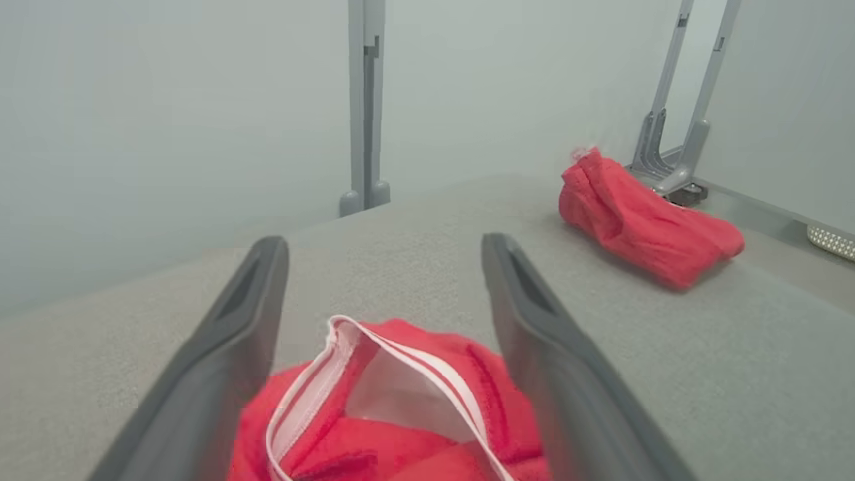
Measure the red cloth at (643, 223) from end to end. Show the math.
Real size ~ 14.8 cm
Edge pixels: (563, 179), (715, 263)
Size in the image = sqrt((715 - 563)**2 + (263 - 179)**2) = 174 px
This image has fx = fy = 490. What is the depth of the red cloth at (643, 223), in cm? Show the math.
Depth = focal length * real size / size in the image = 490 * 14.8 / 174 = 41.7 cm
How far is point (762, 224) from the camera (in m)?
1.257
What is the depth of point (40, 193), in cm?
58.9
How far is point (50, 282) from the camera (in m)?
0.638
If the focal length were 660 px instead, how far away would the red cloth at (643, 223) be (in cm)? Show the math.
Depth = focal length * real size / size in the image = 660 * 14.8 / 174 = 56.1 cm
